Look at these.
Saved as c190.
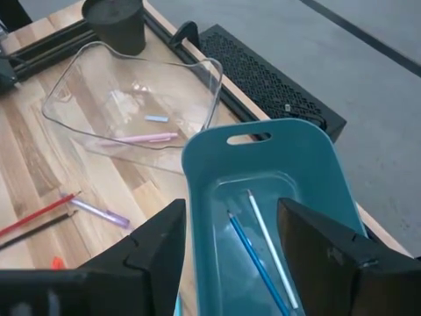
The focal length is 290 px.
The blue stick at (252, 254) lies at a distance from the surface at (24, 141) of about eighteen inches.
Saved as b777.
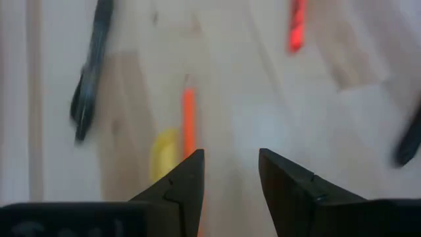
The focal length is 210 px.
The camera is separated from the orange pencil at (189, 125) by six inches.
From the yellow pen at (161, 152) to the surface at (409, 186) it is six inches.
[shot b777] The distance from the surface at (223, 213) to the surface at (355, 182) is four inches.
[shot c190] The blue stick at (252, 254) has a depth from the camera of sixteen inches.
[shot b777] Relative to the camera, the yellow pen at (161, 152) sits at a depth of five inches.
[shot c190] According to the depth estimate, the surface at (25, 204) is eighteen inches from the camera.
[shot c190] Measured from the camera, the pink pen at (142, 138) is twenty inches away.
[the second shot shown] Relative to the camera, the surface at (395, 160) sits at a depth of six inches.
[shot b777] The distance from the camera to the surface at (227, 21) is seven inches.
